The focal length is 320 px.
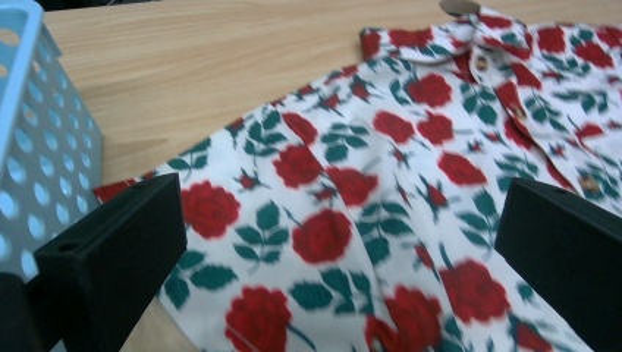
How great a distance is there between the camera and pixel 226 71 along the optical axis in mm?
261

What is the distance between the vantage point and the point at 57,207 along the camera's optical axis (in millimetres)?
130

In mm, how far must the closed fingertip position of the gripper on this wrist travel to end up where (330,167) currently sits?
94

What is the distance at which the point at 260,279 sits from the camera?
16.5 cm

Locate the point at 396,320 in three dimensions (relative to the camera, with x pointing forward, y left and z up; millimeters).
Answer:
(153, -41, -69)

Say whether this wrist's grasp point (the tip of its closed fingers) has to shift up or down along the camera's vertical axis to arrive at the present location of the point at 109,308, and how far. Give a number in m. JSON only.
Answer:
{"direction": "down", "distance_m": 0.017}

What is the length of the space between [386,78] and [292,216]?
141mm

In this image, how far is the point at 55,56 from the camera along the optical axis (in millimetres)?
158

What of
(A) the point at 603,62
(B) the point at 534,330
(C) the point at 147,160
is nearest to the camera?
(B) the point at 534,330

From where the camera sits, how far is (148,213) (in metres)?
0.07

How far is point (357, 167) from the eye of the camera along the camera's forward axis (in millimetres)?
208

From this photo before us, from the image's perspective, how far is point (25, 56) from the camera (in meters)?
0.13

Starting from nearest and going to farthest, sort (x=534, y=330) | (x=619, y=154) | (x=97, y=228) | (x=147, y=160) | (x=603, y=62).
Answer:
(x=97, y=228) < (x=534, y=330) < (x=147, y=160) < (x=619, y=154) < (x=603, y=62)

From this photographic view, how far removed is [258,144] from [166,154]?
0.06 metres

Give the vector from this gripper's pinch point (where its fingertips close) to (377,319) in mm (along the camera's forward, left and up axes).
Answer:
(42, -23, -62)

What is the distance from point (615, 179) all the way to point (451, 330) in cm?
16.9

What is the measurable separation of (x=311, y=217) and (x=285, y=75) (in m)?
0.13

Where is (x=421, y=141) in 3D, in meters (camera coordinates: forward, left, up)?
(0.226, -0.078, 0.025)

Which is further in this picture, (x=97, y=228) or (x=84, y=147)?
(x=84, y=147)

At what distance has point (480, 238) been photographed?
0.18 meters

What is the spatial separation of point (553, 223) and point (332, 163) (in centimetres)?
14.4

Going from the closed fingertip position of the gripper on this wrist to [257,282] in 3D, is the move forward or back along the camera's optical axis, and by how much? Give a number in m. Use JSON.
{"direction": "forward", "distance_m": 0.050}

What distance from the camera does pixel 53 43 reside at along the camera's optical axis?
0.522 ft

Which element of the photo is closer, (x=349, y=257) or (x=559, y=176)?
(x=349, y=257)

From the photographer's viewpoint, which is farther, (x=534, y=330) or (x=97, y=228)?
(x=534, y=330)

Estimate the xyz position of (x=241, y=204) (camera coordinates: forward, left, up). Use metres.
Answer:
(0.189, 0.041, -0.017)

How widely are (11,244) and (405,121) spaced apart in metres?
0.22
